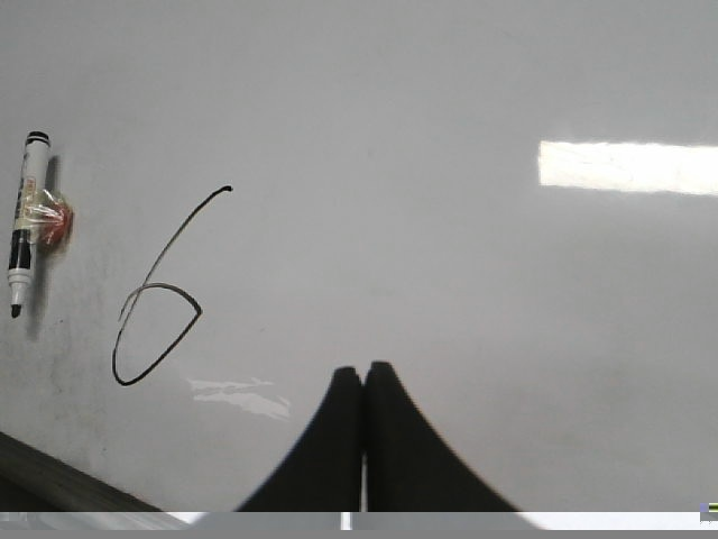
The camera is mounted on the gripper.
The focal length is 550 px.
the marker pen at (26, 225) distance (gripper tips): 0.347 m
the whiteboard at (449, 292) left-right offset: right by 0.040 m
